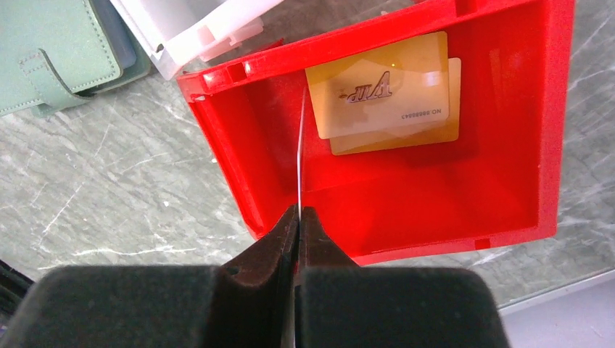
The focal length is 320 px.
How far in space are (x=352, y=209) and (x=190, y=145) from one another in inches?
5.16

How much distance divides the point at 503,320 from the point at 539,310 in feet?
0.105

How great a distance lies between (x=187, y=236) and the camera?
284mm

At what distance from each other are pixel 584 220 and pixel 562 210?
0.81 inches

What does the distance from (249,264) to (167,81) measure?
0.600 ft

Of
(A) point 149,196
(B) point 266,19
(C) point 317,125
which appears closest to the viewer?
(B) point 266,19

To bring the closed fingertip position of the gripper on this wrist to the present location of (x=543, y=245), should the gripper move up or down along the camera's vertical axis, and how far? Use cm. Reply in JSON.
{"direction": "down", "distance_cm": 4.0}

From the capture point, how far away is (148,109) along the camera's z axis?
0.747 feet

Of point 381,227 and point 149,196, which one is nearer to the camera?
point 381,227

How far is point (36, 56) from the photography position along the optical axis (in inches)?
7.21

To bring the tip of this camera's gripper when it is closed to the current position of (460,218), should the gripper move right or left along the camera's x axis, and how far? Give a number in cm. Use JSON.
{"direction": "right", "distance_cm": 8.6}

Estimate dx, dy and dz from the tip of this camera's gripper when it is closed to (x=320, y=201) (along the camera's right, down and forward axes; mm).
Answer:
(11, 3, 79)

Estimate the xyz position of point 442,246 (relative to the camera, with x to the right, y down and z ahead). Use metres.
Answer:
(0.067, 0.038, 0.161)

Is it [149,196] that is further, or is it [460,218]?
[149,196]

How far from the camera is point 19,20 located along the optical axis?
0.589 ft

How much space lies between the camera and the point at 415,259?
269 millimetres

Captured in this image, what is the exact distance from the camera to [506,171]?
172mm

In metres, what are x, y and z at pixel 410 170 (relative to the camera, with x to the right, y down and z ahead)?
(0.069, -0.002, 0.225)

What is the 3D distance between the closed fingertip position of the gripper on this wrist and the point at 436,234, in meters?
0.074

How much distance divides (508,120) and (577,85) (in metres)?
0.078

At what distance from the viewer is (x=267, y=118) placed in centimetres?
22.0

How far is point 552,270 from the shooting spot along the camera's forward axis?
0.261 m

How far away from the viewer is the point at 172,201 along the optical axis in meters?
0.266

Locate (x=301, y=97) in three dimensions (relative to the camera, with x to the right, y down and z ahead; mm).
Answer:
(-8, -50, 210)

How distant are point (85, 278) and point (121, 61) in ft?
0.624

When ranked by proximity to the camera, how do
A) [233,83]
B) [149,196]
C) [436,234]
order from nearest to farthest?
[233,83] < [436,234] < [149,196]
